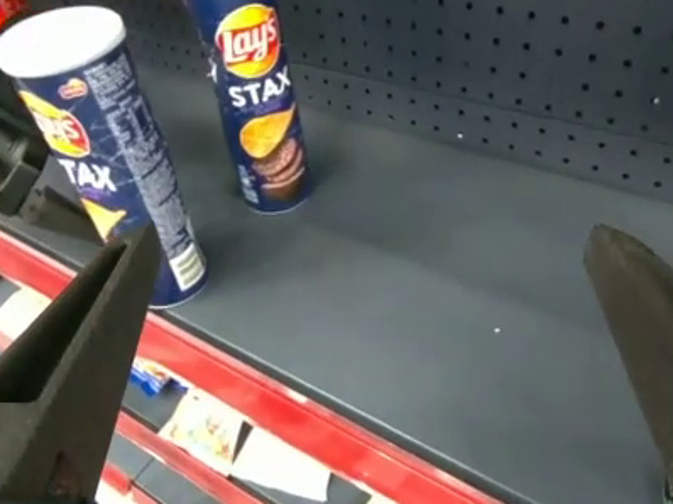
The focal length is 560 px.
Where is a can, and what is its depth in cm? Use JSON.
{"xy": [61, 51], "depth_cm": 28.3}
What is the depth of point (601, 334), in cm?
37.4
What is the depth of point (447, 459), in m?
0.32
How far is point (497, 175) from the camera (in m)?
0.51
